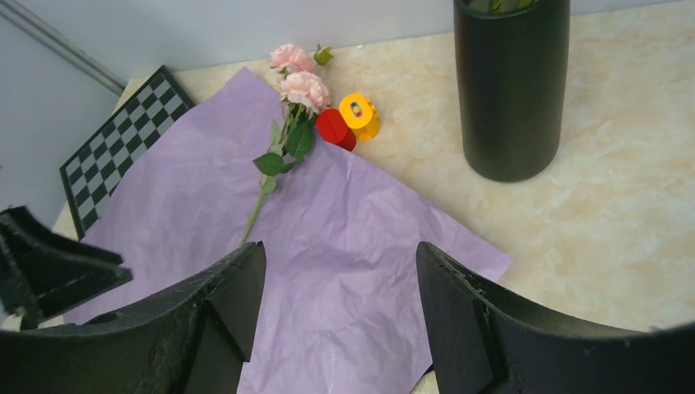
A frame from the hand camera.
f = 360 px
### Teleop check — nudging the hand 0.13 m forward, would it still be short of the purple paper at x=343, y=223? True or false?
true

### For the vase at x=512, y=40, what's the left/right correction for the gripper in metres? Just the number. Positive means right.
+0.115

